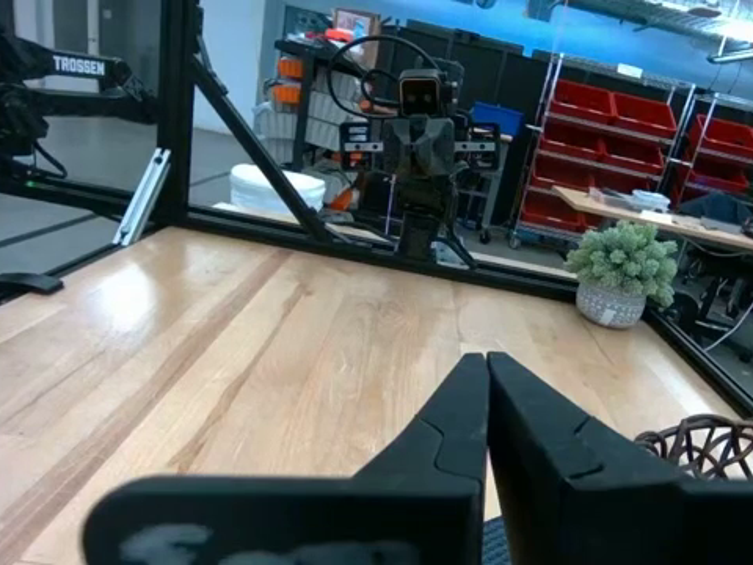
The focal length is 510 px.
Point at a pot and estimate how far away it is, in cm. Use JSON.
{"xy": [614, 308], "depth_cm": 67.2}
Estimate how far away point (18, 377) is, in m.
0.356
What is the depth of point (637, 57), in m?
4.496
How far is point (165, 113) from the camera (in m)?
0.669
